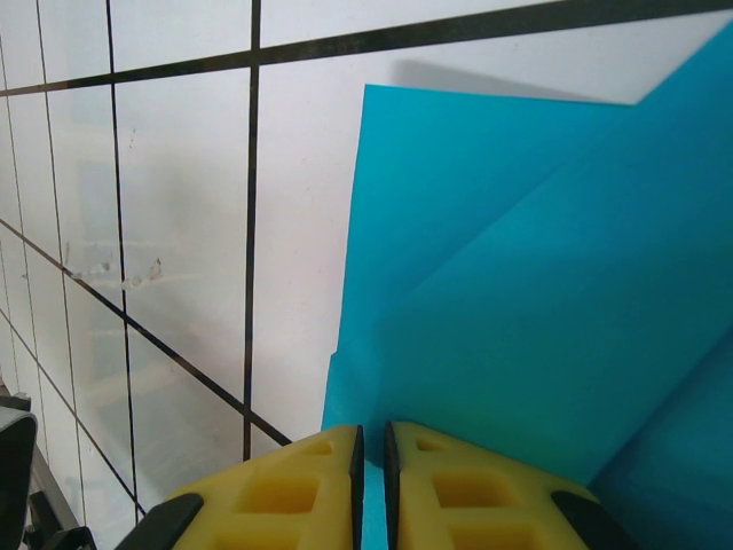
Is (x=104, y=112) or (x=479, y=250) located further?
(x=104, y=112)

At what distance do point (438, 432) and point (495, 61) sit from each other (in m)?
0.064

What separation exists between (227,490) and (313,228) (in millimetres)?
59

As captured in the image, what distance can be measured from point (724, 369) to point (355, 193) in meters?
0.066

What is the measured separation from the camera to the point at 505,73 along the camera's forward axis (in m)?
0.070

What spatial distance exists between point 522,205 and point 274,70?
0.241 feet

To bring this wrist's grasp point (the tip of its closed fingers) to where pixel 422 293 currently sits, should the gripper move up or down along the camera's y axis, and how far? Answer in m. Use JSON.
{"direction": "up", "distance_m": 0.032}

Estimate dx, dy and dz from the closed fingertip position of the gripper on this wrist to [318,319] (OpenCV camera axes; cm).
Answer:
(-1.3, -2.5, 1.6)

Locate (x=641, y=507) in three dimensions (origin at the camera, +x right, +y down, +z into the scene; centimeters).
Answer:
(3.7, 3.1, 6.1)

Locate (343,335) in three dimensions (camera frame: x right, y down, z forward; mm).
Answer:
(-5, 12, 103)

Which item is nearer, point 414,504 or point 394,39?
point 414,504

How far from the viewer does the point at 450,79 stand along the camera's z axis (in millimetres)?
76

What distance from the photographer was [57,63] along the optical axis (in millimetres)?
222

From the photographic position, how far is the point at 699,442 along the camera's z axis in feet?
0.179

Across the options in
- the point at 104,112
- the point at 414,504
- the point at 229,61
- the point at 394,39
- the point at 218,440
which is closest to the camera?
the point at 414,504

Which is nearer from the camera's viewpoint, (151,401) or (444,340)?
(444,340)

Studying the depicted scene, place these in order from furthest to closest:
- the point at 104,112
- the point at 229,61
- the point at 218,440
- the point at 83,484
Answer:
the point at 83,484, the point at 104,112, the point at 218,440, the point at 229,61

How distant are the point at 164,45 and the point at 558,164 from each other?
0.136 meters

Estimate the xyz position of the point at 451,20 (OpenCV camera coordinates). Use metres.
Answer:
(0.014, -0.043, 0.075)

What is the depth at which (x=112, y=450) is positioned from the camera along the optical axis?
246 mm

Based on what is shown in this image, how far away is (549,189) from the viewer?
62 mm

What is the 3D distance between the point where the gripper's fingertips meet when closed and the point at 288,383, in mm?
37

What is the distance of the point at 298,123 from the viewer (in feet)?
0.343

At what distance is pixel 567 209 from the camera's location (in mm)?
60

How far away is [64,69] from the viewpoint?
0.711 ft

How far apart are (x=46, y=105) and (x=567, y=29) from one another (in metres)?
0.281

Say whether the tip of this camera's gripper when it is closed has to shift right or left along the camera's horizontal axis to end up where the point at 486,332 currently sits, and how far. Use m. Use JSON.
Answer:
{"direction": "right", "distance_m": 0.017}
